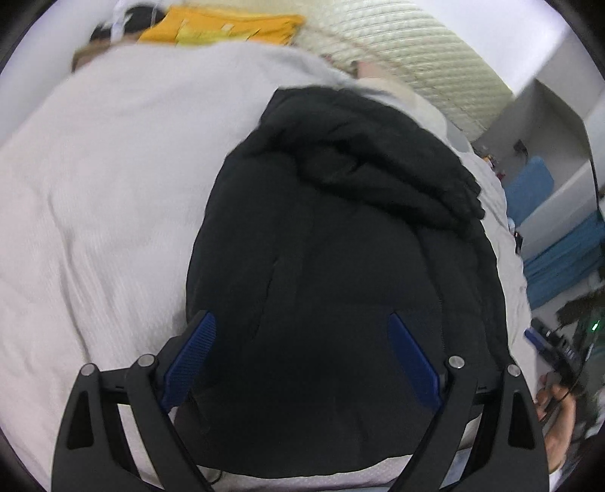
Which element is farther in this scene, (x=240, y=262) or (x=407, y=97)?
(x=407, y=97)

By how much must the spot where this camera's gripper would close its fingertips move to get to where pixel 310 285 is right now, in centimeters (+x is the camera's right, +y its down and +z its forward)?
(0.8, -0.5, 5.5)

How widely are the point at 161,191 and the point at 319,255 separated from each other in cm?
19.1

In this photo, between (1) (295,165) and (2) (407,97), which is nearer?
(1) (295,165)

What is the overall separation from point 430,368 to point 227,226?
169 millimetres

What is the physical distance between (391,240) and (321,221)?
83mm

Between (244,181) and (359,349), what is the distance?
18.2 centimetres

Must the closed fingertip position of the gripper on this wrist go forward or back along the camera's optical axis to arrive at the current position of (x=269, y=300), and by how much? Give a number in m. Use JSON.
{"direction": "forward", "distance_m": 0.034}

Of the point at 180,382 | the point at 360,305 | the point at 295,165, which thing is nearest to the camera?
the point at 180,382

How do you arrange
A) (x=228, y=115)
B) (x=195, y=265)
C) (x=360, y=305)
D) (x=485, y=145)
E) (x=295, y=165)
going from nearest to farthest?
(x=195, y=265) < (x=360, y=305) < (x=295, y=165) < (x=228, y=115) < (x=485, y=145)

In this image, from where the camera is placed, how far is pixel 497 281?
338 millimetres

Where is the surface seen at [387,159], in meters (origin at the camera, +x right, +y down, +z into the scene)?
(0.109, -0.111, 0.263)

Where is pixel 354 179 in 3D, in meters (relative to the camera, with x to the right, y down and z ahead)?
(0.066, -0.083, 0.268)

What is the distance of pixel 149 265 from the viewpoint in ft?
0.612

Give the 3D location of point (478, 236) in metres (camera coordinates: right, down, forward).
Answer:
(0.357, -0.024, 0.366)

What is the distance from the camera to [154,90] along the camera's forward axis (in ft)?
1.012

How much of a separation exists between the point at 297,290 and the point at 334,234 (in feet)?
0.246

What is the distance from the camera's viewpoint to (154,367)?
63mm

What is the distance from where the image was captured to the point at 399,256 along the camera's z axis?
0.233 meters

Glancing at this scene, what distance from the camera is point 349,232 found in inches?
9.18

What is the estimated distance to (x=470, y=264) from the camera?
28.9 cm

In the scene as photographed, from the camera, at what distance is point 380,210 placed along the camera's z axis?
0.272 metres

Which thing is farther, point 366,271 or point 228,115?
point 228,115

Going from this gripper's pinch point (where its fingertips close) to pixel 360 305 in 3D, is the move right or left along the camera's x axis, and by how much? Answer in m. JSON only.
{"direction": "right", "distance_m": 0.052}

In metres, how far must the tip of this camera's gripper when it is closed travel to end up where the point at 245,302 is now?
0.047

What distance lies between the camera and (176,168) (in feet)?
0.813

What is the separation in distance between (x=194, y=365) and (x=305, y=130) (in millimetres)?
257
